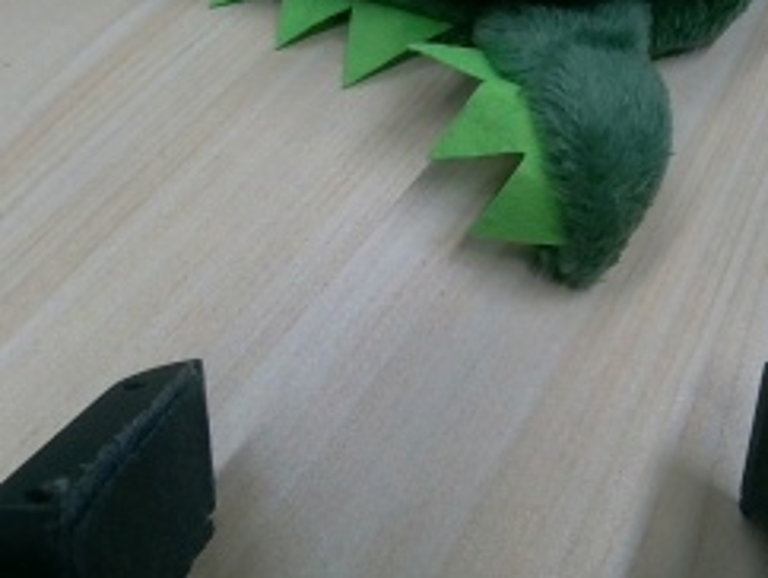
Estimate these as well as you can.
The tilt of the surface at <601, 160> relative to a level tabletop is 34 degrees.
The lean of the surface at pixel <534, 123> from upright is 54 degrees.
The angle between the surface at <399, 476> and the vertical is 90 degrees.
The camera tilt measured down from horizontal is 56 degrees.
